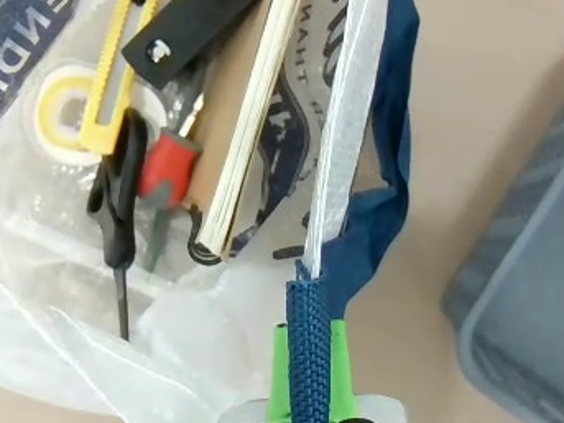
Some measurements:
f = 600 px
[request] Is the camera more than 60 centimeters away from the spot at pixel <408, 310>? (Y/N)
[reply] N
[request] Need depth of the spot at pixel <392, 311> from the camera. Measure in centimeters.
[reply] about 37 centimeters
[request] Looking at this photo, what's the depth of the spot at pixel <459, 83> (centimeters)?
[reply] about 35 centimeters
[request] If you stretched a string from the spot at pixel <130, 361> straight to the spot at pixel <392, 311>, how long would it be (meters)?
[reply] about 0.17 meters
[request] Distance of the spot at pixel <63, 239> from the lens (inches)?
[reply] about 14 inches
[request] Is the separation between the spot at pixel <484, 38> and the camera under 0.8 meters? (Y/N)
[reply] Y
